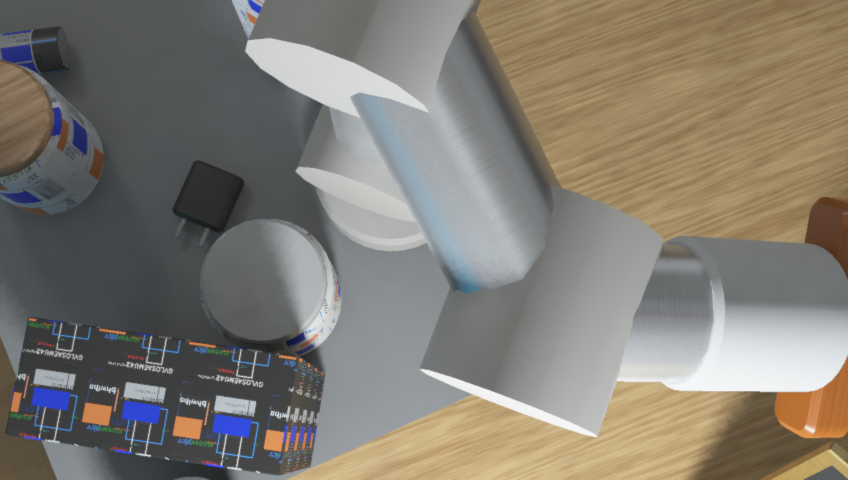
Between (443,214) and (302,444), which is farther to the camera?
(302,444)

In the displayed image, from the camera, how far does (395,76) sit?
47.2 centimetres

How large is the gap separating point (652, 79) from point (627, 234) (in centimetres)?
41.8

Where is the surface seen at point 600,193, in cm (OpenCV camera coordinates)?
(13.2, -3.5, 89.5)

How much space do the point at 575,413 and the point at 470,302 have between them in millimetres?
65

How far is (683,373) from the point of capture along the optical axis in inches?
21.83

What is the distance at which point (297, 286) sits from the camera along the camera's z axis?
772 millimetres

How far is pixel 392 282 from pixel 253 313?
144mm

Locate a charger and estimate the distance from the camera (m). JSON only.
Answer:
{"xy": [207, 198], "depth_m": 0.875}

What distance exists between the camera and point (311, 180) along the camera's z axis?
0.76 metres

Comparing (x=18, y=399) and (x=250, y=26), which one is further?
(x=250, y=26)

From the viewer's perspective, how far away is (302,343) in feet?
2.63

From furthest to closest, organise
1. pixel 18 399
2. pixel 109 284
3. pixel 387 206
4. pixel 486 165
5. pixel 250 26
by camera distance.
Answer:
pixel 109 284 → pixel 250 26 → pixel 387 206 → pixel 18 399 → pixel 486 165

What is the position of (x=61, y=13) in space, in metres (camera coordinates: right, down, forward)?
(-0.277, -0.173, 0.916)

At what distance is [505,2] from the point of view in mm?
919

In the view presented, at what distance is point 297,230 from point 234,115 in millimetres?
164

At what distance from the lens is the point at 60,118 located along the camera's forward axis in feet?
2.58

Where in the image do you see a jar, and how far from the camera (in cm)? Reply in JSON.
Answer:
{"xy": [270, 288], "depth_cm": 77.1}

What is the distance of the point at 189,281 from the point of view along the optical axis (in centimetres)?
88.3
